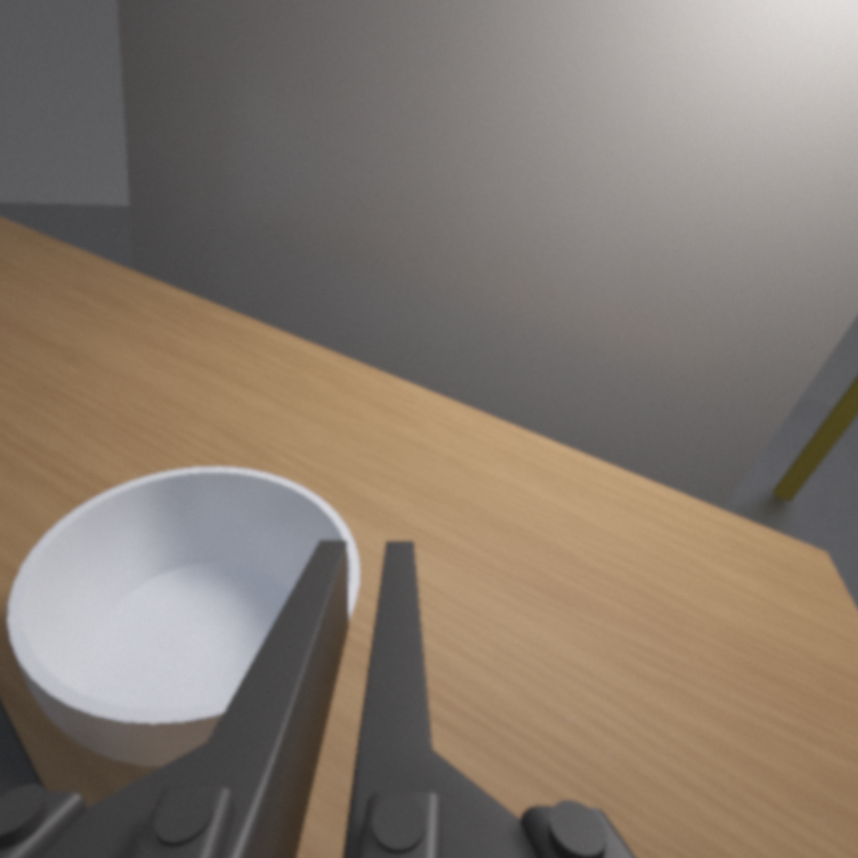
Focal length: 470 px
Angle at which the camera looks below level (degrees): 29 degrees
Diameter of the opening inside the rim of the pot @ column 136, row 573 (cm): 10 cm
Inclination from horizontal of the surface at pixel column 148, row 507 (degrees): 85 degrees
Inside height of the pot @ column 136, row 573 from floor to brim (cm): 4 cm
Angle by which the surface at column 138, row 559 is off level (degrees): 66 degrees
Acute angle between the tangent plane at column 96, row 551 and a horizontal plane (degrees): 79 degrees
